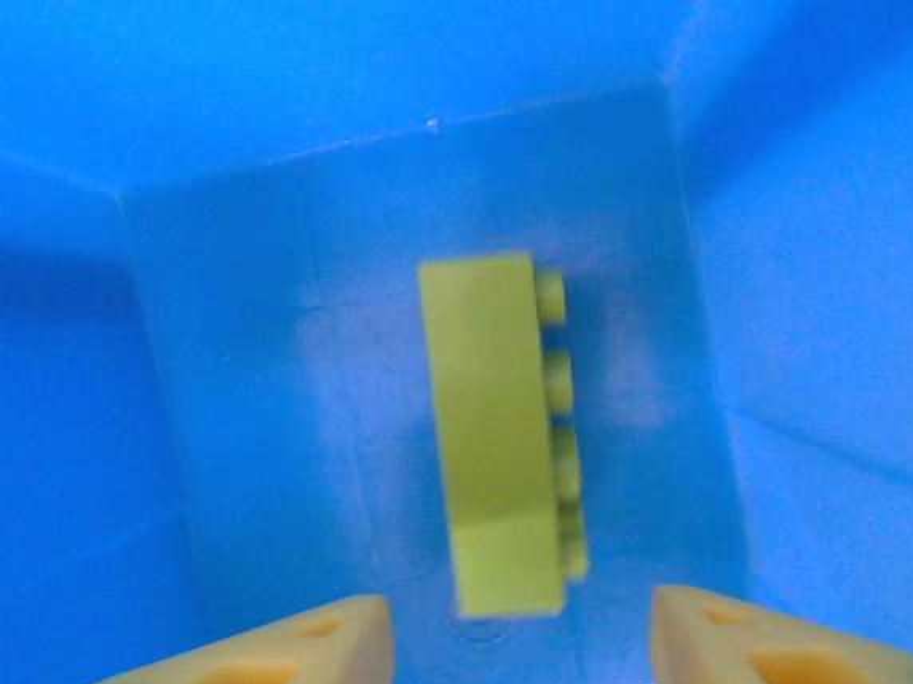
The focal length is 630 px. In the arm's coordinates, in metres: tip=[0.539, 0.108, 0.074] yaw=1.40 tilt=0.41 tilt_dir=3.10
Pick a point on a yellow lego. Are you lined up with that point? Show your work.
Yellow lego: pixel (513, 477)
Where the gripper would land: (525, 577)
Error right in the image ~ -0.001 m
Error up in the image ~ 0.019 m
Image right, in the arm's axes = (cos(yaw), sin(yaw)) = (cos(1.40), sin(1.40)) = (0.170, 0.985)
Image up, in the arm's axes = (-sin(yaw), cos(yaw)) = (-0.985, 0.170)
Move = error right * image right + error up * image up = -0.001 * (0.170, 0.985) + 0.019 * (-0.985, 0.170) = (-0.019, 0.002) m
New position = tip + move = (0.539, 0.108) + (-0.019, 0.002) = (0.520, 0.110) m
Length of the move = sqrt((-0.019)**2 + 0.002**2) = 0.019 m
Lined up (within 0.02 m)? 0.019 < 0.02, so yes
